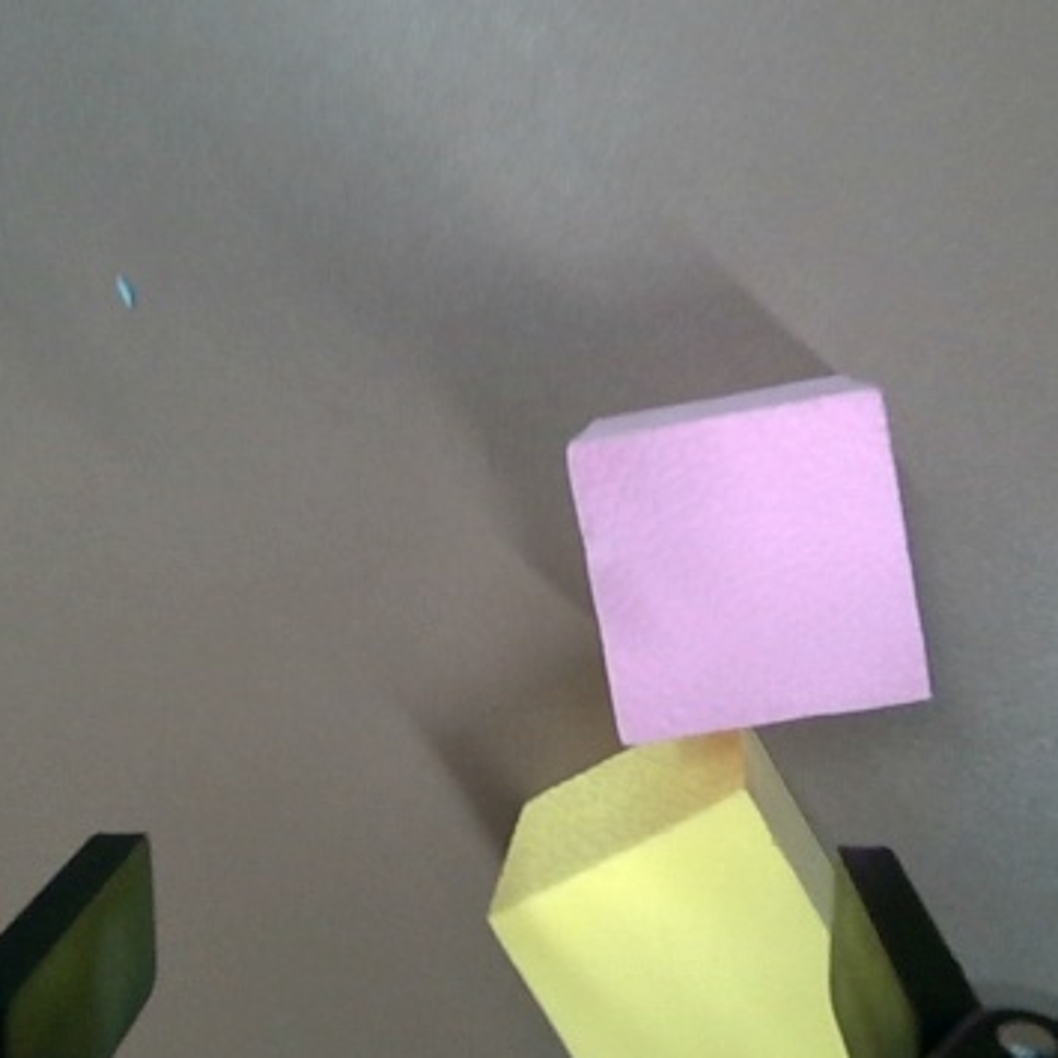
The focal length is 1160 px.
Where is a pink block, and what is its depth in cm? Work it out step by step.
Position in the image: (746, 540)
Edges: (591, 586), (903, 534)
Apparent size = √((903 - 591)² + (586 - 534)²) = 316 px
Physical size ≈ 5.9 cm
Distance from the camera = focal length × physical size / apparent size = 1160 × 5.9 / 316 = 21.7 cm
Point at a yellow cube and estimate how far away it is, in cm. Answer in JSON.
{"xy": [660, 907], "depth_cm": 23.0}
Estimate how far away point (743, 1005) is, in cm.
23.0
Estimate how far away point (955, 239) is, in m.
0.266
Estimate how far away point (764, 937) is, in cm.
22.8
